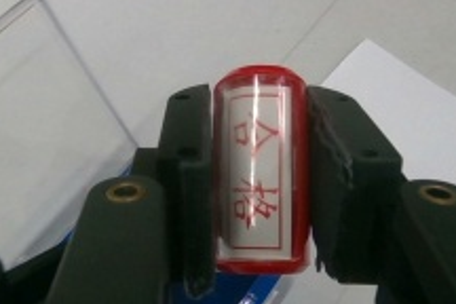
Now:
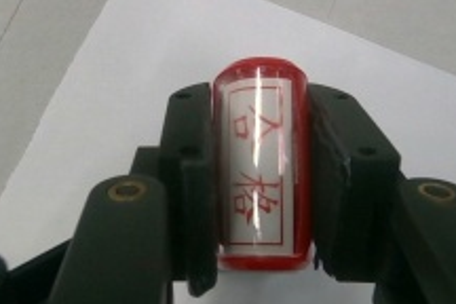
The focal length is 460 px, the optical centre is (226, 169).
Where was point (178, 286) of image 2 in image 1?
hidden
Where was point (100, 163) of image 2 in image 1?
hidden
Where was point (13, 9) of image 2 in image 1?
[288, 53]
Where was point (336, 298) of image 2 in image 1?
out of view
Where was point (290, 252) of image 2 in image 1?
moved
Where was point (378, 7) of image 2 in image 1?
out of view
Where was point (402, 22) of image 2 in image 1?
out of view
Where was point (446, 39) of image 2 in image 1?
out of view
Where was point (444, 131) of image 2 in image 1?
out of view
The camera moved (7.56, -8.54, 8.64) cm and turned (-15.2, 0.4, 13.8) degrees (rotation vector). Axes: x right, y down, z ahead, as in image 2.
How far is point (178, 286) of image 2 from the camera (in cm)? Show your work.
Same point in image 1: hidden, so can't triangulate
Depth by eye ≈ 12.7 cm
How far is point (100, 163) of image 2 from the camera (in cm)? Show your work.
Same point in image 1: hidden, so can't triangulate
Depth by eye ≈ 13.4 cm
